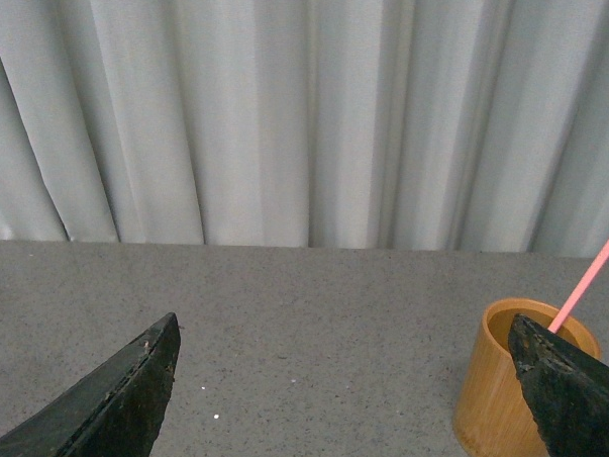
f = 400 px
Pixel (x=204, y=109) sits 56.9 cm from the camera.
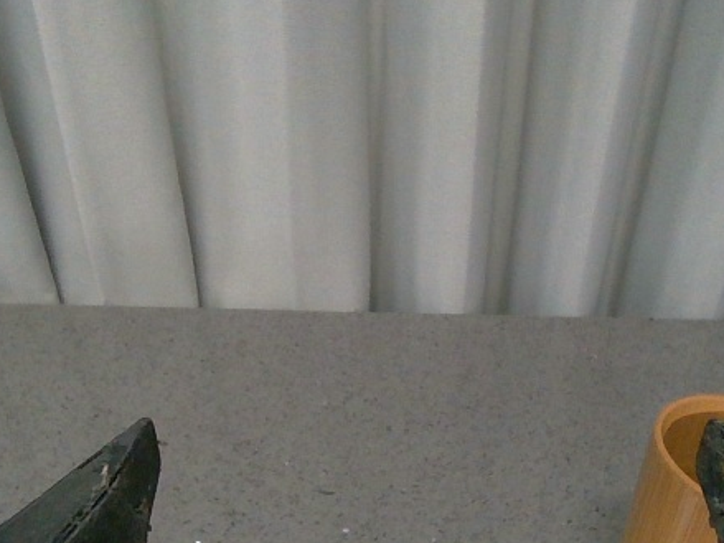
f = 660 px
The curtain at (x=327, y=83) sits 54.0 cm from the camera.
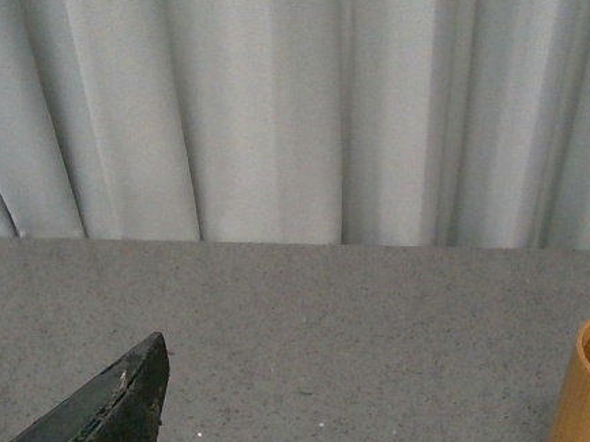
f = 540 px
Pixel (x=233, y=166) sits 62.5 cm from the camera.
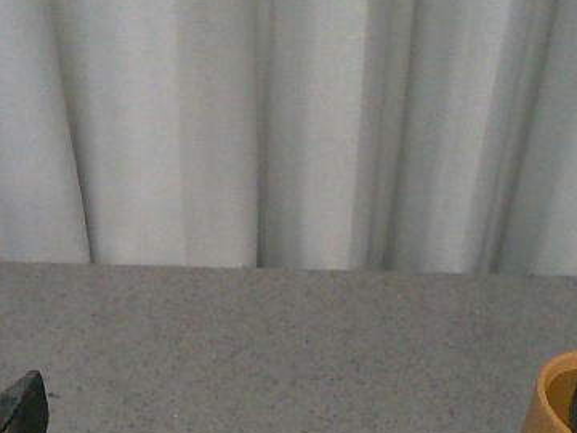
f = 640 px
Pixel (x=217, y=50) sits 54.0 cm from the camera.
